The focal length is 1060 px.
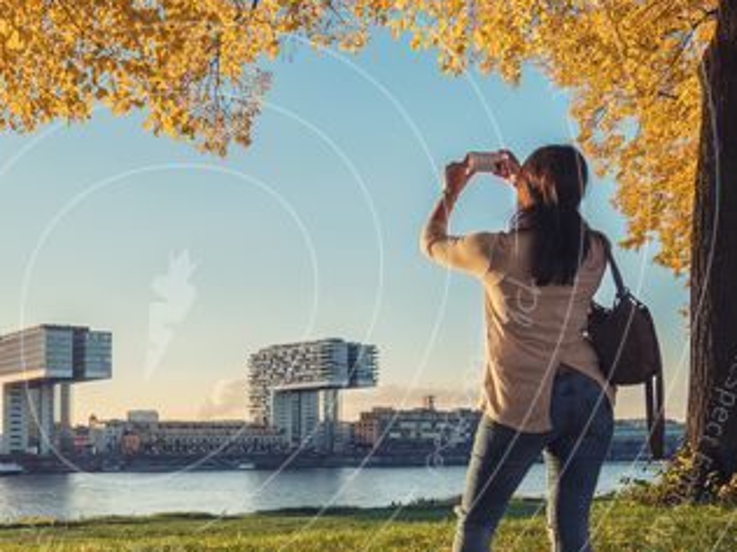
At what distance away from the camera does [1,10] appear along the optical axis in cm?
735

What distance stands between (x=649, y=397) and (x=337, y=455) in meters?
70.8

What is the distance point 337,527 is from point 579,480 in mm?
7418

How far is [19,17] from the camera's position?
759 cm

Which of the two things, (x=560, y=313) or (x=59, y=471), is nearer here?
(x=560, y=313)

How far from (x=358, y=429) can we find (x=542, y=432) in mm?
62061

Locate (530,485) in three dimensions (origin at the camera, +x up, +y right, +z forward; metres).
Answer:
(-6.25, 4.67, 32.22)

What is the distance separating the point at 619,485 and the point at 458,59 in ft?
17.5

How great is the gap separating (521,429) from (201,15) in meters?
6.21

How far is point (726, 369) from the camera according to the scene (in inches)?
478

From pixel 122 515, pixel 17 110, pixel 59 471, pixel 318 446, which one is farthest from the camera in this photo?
pixel 59 471

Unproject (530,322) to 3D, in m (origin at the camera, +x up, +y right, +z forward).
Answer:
(-0.24, 0.78, 5.48)

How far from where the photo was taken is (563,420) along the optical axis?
216 inches

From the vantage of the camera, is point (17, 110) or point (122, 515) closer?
point (17, 110)

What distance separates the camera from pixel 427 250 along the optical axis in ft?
18.5

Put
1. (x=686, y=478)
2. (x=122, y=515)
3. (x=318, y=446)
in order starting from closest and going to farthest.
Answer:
1. (x=686, y=478)
2. (x=122, y=515)
3. (x=318, y=446)

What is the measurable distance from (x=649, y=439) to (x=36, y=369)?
41.6ft

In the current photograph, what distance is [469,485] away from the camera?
5.65 meters

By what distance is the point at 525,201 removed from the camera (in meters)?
5.64

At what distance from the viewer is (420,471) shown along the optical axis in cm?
8048

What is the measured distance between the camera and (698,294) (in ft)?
40.8

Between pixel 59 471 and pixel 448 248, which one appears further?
pixel 59 471

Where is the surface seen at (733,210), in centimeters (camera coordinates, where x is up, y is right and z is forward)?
(64, 376, 1226)
